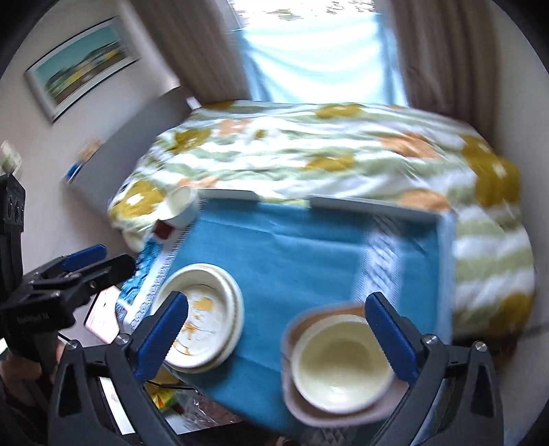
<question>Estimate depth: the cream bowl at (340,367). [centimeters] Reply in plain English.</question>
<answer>Estimated at 20.2cm.</answer>
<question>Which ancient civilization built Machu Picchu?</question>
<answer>The Inca</answer>
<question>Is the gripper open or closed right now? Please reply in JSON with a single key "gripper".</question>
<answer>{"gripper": "open"}</answer>
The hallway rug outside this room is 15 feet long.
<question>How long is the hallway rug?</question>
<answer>15 feet</answer>
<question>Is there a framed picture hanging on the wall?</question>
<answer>Yes, there is a framed picture on the wall.</answer>
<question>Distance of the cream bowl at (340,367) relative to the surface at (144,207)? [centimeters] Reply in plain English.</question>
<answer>roughly 93.3cm</answer>
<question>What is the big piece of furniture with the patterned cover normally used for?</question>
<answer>Sleeping</answer>
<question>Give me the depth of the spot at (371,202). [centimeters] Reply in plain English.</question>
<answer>That's 33.3cm.</answer>
